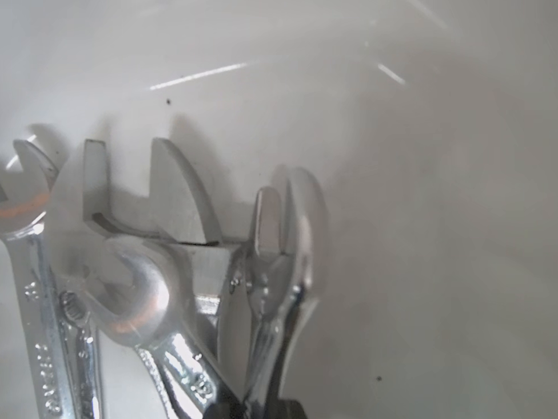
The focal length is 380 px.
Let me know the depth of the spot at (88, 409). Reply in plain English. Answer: Along the camera's viewing axis, the spot at (88, 409) is 13.1 centimetres out.
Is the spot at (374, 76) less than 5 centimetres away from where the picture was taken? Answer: Nope
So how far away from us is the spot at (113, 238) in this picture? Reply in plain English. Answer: Along the camera's viewing axis, the spot at (113, 238) is 11.1 centimetres out.
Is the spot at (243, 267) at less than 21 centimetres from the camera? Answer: Yep
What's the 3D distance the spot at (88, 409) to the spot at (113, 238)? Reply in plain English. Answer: In the real scene, the spot at (88, 409) and the spot at (113, 238) are separated by 6.1 centimetres, point to point.
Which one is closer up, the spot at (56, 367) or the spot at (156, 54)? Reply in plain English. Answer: Comparing the spot at (56, 367) and the spot at (156, 54), the smaller distance from the camera belongs to the spot at (156, 54).
